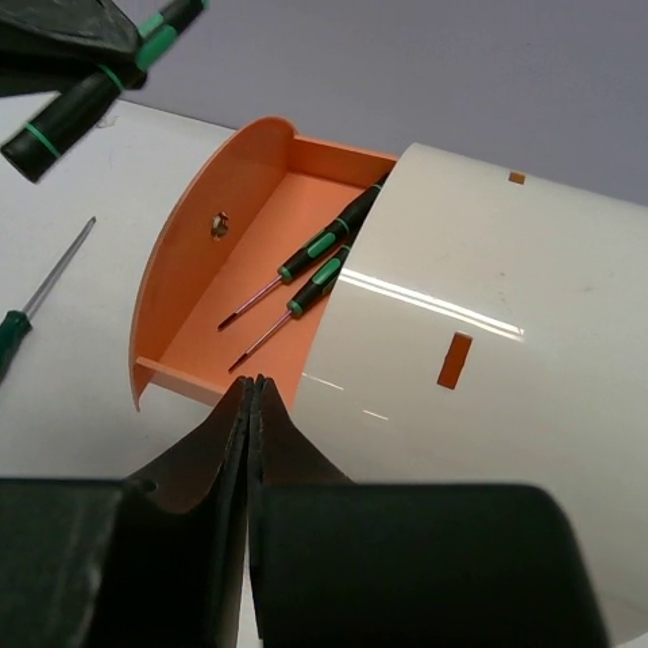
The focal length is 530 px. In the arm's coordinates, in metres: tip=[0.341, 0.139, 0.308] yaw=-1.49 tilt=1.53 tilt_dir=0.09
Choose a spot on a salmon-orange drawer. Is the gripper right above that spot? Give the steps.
Salmon-orange drawer: at (278, 182)
Where the gripper would land: (297, 593)
Error right in the image ≈ -0.002 m
Error up in the image ≈ 0.222 m
Image right, in the arm's axes = (cos(yaw), sin(yaw)) = (cos(-1.49), sin(-1.49)) = (0.081, -0.997)
Image up, in the arm's axes = (-sin(yaw), cos(yaw)) = (0.997, 0.081)
Move = error right * image right + error up * image up = -0.002 * (0.081, -0.997) + 0.222 * (0.997, 0.081) = (0.221, 0.020) m
Target = tip + move = (0.341, 0.139) + (0.221, 0.020) = (0.562, 0.159) m
Length of the move = sqrt(0.221^2 + 0.020^2) = 0.222 m
Lined up (within 0.02 m)? 0.222 >= 0.02, so no
